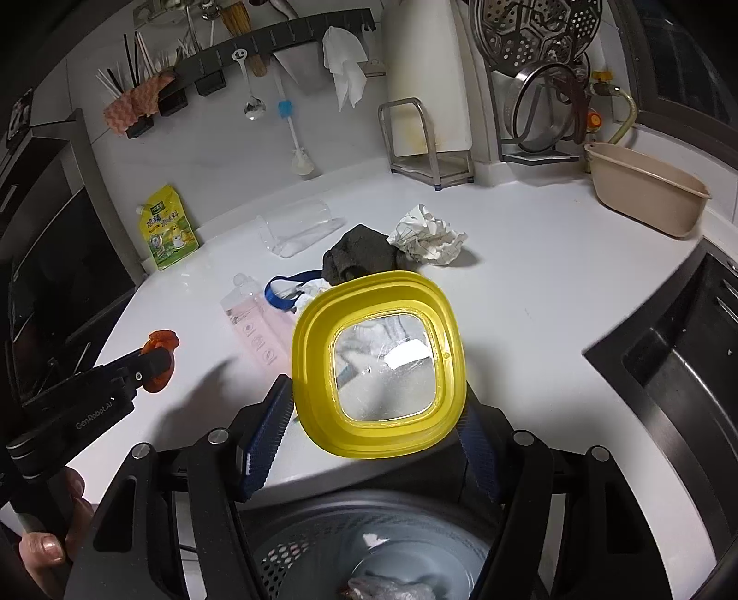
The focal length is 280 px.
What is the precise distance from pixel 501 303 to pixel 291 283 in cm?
18.1

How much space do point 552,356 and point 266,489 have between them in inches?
8.03

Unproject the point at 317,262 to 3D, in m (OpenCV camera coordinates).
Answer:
(-0.063, -0.063, 0.335)

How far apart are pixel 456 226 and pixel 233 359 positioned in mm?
289

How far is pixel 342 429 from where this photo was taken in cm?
10.4

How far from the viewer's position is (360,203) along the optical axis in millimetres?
470

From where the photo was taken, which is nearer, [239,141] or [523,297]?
[523,297]

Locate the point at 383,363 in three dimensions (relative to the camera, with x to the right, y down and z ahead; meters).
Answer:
(0.009, 0.033, 0.194)

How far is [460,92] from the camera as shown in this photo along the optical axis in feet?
0.945

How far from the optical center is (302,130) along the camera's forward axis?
1.666 feet

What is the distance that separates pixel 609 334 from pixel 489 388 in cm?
11.0

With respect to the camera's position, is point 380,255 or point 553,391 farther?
point 380,255

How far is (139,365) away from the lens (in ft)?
0.455

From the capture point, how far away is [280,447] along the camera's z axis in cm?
15.9

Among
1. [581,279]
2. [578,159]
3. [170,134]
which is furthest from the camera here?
[170,134]

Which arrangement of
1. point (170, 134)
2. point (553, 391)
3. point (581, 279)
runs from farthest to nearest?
1. point (170, 134)
2. point (581, 279)
3. point (553, 391)

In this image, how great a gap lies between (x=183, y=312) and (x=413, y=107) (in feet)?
1.595

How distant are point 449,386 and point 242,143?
62.8cm

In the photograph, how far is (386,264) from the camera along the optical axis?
237 mm

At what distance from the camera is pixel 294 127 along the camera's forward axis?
1.632 ft

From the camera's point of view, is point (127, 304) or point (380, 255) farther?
point (127, 304)

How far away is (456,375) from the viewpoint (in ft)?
0.311

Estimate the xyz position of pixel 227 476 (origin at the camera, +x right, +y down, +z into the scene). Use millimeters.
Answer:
(-39, 44, 62)
